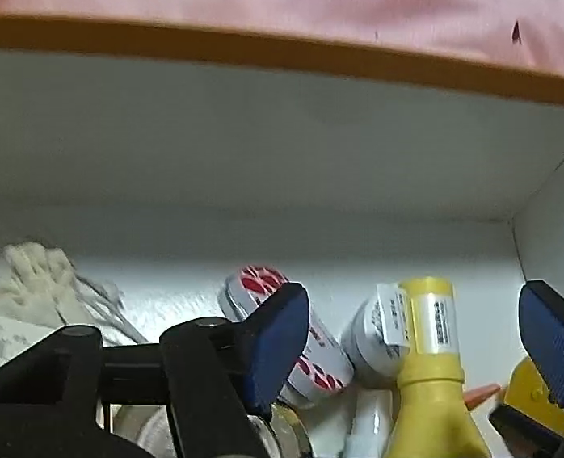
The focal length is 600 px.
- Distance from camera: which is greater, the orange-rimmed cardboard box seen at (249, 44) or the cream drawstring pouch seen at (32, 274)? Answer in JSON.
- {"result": "cream drawstring pouch"}
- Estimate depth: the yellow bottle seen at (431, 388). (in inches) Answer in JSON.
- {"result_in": 8.0}
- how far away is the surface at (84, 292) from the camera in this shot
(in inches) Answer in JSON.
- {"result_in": 9.6}
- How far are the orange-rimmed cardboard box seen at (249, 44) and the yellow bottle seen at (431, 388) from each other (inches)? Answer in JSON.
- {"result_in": 5.2}
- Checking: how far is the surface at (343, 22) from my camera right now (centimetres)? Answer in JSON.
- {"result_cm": 36.9}
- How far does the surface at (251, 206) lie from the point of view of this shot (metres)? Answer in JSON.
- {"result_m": 0.275}
